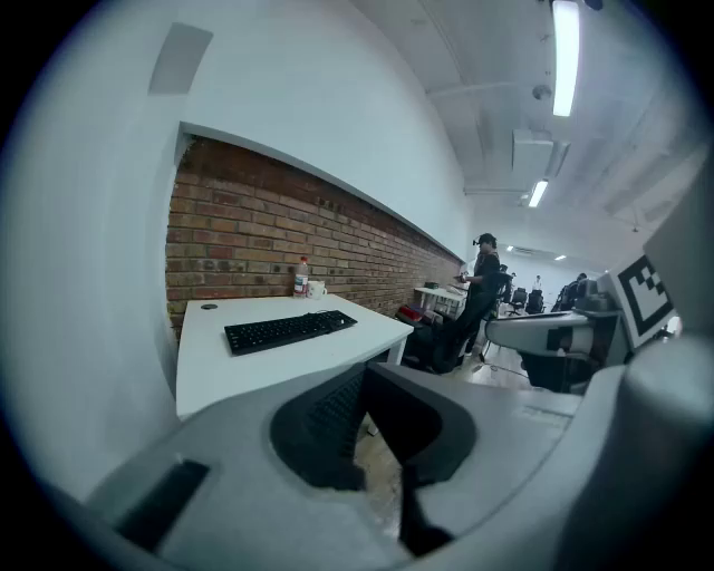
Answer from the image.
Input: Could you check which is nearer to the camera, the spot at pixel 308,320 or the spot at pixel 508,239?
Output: Should be the spot at pixel 308,320.
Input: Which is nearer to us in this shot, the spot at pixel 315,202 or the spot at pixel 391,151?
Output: The spot at pixel 315,202 is closer.
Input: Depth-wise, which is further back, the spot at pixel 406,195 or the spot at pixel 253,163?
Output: Looks like the spot at pixel 406,195.
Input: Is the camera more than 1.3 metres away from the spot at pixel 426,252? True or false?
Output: true
